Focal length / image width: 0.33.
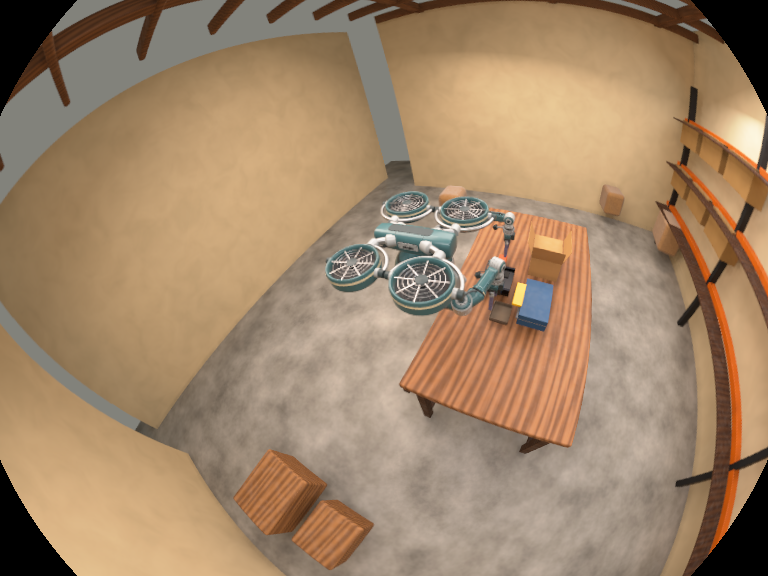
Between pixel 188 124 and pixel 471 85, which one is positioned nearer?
pixel 188 124

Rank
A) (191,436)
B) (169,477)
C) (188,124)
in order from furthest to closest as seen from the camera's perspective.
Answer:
(191,436), (188,124), (169,477)

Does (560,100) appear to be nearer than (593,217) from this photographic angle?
Yes

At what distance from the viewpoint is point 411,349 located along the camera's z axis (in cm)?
234.1

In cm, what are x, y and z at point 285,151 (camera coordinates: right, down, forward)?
(-142.4, -197.3, 311.1)

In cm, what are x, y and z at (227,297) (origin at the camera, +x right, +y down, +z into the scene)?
(-211.4, 12.8, 297.8)

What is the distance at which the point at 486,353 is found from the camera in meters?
1.305

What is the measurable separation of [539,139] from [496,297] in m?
3.041

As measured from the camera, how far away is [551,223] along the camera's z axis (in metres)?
1.911

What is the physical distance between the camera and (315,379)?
2.337 meters

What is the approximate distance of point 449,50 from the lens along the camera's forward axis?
2.452 metres

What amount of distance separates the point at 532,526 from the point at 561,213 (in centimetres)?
401.7

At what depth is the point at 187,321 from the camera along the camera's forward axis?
8.248 feet

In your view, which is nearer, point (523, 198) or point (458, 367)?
point (458, 367)

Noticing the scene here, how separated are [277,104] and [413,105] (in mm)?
2191

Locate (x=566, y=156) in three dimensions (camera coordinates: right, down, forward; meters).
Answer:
(2.724, -1.963, 2.736)

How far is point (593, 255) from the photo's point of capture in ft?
8.197

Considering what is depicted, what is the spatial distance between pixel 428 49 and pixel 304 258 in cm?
387.9

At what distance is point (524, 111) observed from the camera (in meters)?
2.637

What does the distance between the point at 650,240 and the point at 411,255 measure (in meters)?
4.270

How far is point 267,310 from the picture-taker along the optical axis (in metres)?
3.214

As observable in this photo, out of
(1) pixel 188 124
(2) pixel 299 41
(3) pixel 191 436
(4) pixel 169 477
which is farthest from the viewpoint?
(2) pixel 299 41

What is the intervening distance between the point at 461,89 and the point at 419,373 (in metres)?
3.917
